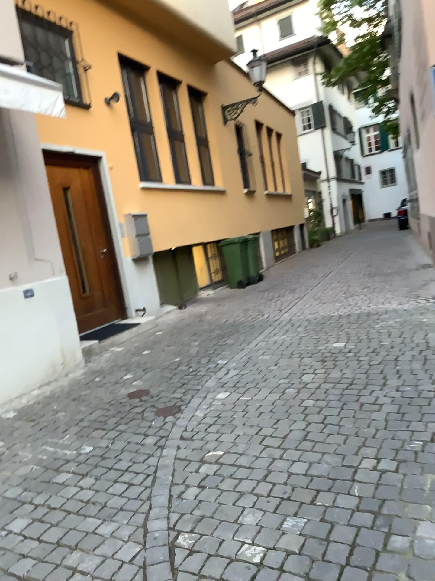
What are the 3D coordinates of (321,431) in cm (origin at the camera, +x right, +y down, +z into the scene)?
(63, 88, 290)

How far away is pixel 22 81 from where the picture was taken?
3898 millimetres

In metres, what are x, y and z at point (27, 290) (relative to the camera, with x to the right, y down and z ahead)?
(-1.81, 0.06, 4.64)

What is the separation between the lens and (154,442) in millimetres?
3158

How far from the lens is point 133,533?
2260 mm

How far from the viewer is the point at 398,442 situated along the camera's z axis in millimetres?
2625

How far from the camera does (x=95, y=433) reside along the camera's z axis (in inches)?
134

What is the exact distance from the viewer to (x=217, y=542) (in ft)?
6.88

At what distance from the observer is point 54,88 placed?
13.5 feet

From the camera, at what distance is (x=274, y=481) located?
247cm

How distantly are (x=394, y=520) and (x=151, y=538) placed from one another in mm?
1064

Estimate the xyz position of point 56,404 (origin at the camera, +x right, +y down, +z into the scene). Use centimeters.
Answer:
(-134, 100, 408)

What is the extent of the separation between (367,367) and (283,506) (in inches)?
72.9

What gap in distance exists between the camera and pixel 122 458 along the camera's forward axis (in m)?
3.00

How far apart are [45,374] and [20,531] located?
245 cm

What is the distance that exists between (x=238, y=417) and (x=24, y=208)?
2.91 meters

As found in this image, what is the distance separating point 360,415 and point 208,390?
135 cm

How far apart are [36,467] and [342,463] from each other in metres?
1.85
